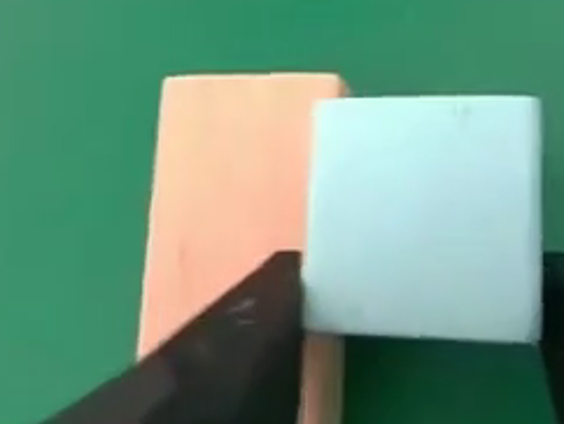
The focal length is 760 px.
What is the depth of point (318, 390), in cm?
10.4
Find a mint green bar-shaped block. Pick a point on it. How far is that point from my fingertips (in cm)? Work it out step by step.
Where the fingertips would meet: at (421, 302), depth ≈ 11.0 cm
Mint green bar-shaped block: at (425, 164), depth ≈ 9.5 cm
Ahead = object depth - fingertip depth = 9.5 - 11.0 = -1.5 cm
Right of the fingertips ≈ -0.1 cm
Down from the fingertips ≈ -2.0 cm
Total distance = √(ahead² + right² + down²) = √((-1.5)² + (-0.1)² + (-2.0)²) = 2.5 cm
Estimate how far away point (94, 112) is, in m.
0.131
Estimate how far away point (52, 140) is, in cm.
13.2
